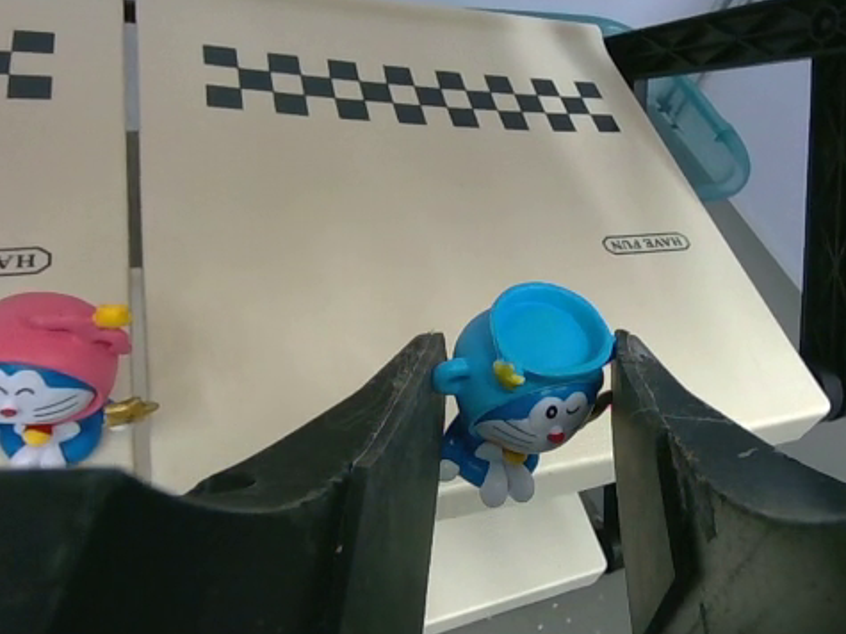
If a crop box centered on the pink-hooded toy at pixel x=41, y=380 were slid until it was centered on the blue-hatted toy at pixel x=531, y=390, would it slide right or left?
right
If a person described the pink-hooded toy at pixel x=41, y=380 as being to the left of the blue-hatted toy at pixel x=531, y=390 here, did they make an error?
no
